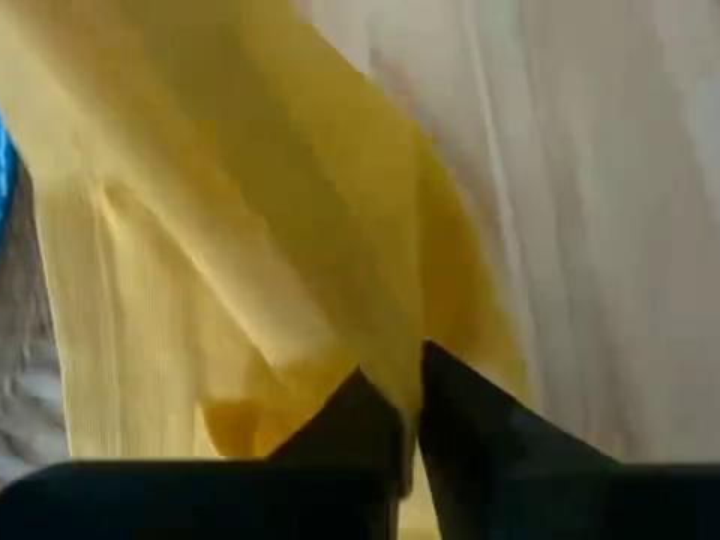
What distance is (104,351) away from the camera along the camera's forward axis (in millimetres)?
172

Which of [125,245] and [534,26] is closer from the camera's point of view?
[125,245]

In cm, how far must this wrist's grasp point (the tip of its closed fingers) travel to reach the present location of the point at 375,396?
3.4

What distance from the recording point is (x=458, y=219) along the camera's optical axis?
19.4 cm

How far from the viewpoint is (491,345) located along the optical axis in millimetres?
178

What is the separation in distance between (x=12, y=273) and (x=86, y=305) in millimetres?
38

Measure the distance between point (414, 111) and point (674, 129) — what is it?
114mm

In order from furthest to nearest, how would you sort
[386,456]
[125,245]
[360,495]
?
[125,245]
[386,456]
[360,495]

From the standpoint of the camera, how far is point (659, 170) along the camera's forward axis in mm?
205

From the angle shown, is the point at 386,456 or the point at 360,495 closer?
the point at 360,495

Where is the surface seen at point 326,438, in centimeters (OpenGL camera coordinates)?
(-0.4, -2.2, -6.3)

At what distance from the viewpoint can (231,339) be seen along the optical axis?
0.530 ft

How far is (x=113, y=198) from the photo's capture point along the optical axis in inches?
6.76

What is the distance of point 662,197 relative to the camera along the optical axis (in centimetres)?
20.2

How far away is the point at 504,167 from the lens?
0.670ft

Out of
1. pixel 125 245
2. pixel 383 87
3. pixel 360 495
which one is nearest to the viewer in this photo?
pixel 360 495

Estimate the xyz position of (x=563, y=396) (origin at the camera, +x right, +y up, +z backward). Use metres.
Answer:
(0.076, -0.048, -0.181)

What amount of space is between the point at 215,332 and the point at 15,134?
0.107m

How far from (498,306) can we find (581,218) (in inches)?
2.09

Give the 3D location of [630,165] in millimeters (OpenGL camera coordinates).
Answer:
(116, 44, -205)

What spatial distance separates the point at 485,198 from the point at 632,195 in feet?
0.206

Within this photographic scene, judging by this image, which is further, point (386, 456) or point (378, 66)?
point (378, 66)

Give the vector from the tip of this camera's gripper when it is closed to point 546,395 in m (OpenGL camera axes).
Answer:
(0.059, -0.027, -0.071)

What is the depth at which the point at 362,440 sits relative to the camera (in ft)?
0.203

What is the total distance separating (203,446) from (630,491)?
151mm

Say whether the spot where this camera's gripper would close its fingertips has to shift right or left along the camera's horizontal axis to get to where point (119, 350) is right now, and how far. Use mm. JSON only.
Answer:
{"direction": "left", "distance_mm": 96}

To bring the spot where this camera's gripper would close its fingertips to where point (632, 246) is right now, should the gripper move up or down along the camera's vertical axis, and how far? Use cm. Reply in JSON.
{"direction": "up", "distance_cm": 3.0}
